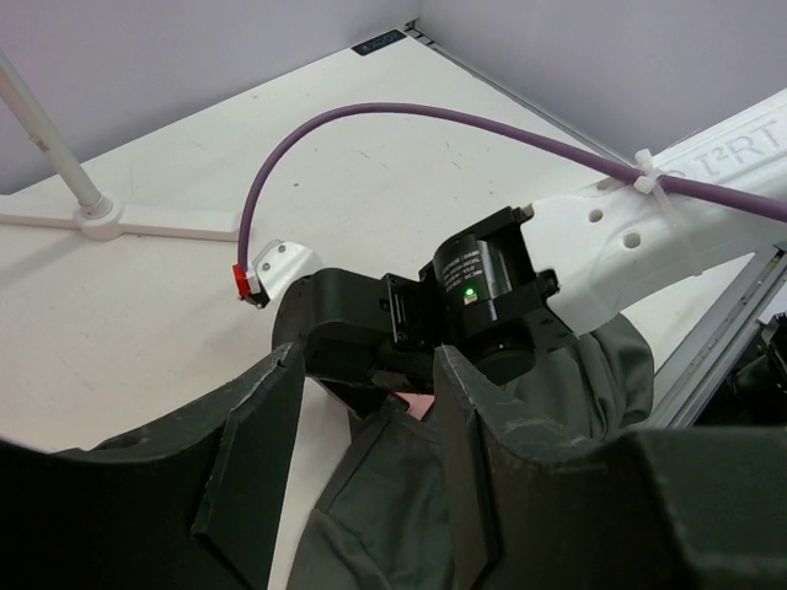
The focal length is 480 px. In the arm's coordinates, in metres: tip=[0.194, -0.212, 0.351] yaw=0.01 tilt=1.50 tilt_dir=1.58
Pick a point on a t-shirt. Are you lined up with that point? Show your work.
T-shirt: pixel (394, 518)
Going straight down, the gripper lands at: (350, 536)
Gap right in the image ~ 0.038 m
Gap up in the image ~ 0.016 m
Image right, in the arm's axes = (cos(yaw), sin(yaw)) = (cos(0.01), sin(0.01)) = (1.000, 0.010)
Image up, in the arm's axes = (-sin(yaw), cos(yaw)) = (-0.010, 1.000)
Move = gap right * image right + gap up * image up = 0.038 * (1.000, 0.010) + 0.016 * (-0.010, 1.000) = (0.038, 0.016) m
Target = tip + move = (0.194, -0.212) + (0.038, 0.016) = (0.232, -0.196) m
Length of the move = sqrt(0.038**2 + 0.016**2) = 0.041 m
Lined up (within 0.02 m)? 0.041 >= 0.02, so no
